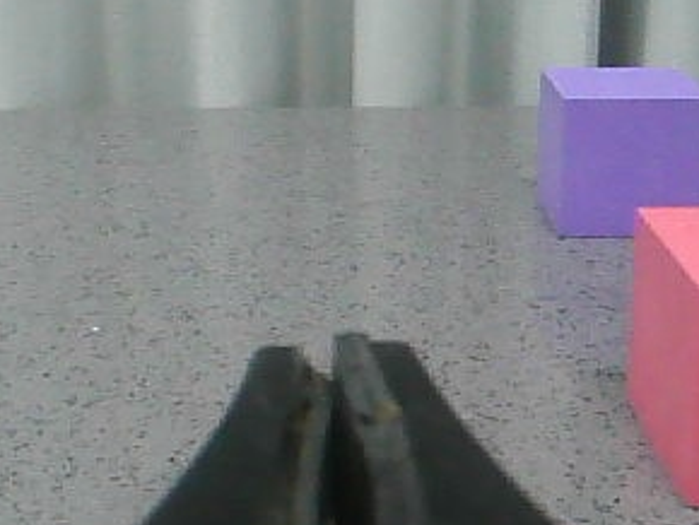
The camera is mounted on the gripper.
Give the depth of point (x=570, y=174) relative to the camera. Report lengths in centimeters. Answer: 48.8 centimeters
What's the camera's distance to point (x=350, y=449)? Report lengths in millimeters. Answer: 107 millimeters
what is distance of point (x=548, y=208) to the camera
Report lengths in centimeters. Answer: 51.9 centimeters
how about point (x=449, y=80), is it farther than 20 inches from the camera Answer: yes
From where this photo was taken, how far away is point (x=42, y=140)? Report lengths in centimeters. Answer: 64.2 centimeters
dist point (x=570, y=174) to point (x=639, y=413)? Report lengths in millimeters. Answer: 155 millimeters
